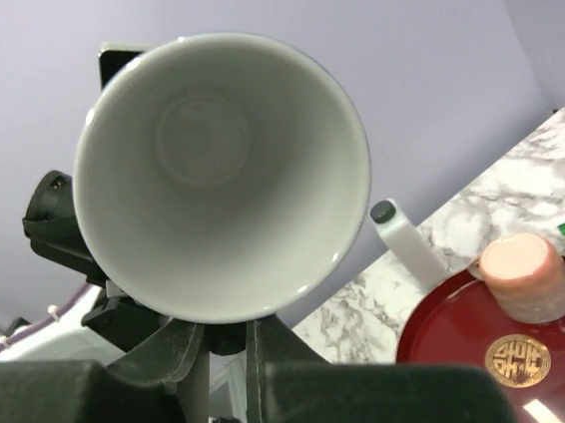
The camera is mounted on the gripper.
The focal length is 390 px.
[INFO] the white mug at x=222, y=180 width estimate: 2.7 inches.
